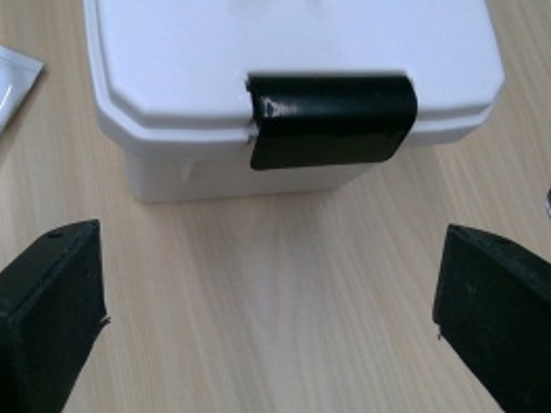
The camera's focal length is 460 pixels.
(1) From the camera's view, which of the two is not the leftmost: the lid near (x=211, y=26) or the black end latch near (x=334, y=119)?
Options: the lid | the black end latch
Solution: the black end latch
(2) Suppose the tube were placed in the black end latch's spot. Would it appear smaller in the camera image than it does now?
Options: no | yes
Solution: no
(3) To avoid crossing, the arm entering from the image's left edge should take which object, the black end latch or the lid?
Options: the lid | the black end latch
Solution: the lid
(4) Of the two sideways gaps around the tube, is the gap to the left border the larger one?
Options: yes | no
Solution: no
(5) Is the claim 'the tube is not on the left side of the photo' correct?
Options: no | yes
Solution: no
